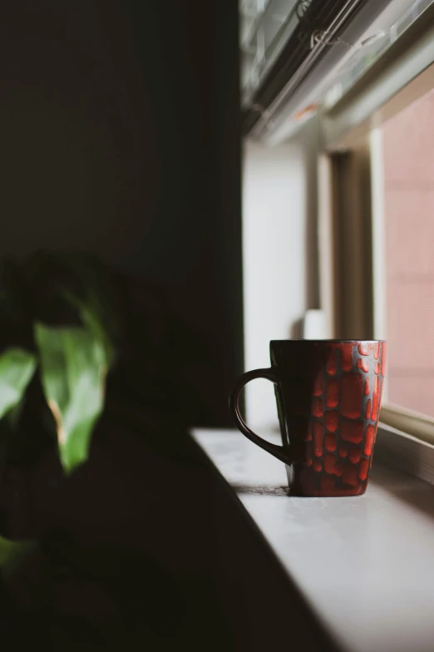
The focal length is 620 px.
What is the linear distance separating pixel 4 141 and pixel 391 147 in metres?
0.85

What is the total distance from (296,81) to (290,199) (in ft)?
0.80

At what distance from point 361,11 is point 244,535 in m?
0.71

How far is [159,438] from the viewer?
0.98 metres

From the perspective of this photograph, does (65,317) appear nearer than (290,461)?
No

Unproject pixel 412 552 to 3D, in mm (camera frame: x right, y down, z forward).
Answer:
(117, 135, 371)

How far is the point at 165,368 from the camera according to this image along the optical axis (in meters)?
1.11

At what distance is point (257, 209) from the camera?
0.89 metres

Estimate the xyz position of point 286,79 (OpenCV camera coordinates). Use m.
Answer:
(0.08, -0.27, 0.68)

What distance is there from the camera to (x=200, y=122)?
130 cm

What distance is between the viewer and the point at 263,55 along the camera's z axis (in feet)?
2.75

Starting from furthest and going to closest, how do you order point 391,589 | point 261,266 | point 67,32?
1. point 67,32
2. point 261,266
3. point 391,589

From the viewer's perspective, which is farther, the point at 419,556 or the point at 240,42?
the point at 240,42

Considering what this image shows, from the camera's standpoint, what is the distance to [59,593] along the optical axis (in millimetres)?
1167

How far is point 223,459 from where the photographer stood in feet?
2.15

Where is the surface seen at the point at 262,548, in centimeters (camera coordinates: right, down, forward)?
(3, 14, 40)

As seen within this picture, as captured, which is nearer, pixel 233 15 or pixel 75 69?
pixel 233 15

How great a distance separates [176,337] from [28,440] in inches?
12.3

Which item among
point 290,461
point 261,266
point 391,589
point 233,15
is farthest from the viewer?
point 233,15

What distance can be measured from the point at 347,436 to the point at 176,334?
674 millimetres

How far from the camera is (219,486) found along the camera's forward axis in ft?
3.59

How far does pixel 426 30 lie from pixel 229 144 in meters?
0.60

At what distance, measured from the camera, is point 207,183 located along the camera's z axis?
4.27 feet
